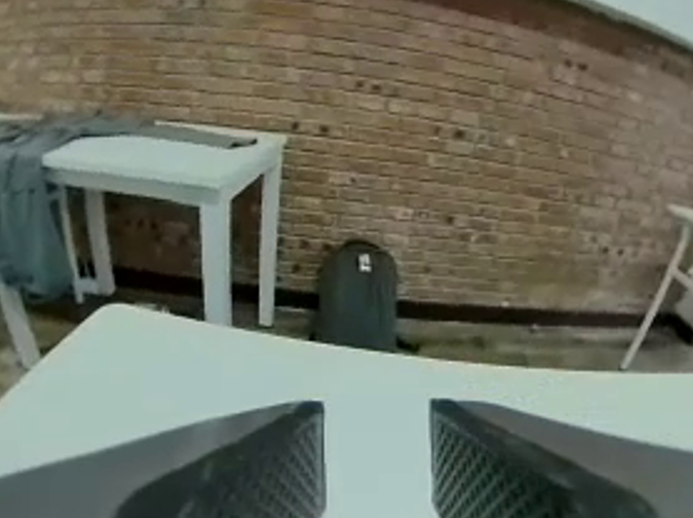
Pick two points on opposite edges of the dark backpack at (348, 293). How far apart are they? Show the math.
True size ≈ 29.2 cm
Edge pixels: (319, 291), (396, 298)
Size in the image = √((396 - 319)² + (298 - 291)²) = 77 px
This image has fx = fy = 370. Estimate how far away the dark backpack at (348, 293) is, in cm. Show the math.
Depth = focal length · true size / size in the image = 370 · 29.2 / 77 = 140.3 cm
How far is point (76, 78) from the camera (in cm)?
116.6
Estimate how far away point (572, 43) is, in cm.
125.9
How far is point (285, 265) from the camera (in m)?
1.51
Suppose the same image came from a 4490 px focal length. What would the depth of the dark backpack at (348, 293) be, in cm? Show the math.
Depth = focal length · true size / size in the image = 4490 · 29.2 / 77 = 1702.7 cm
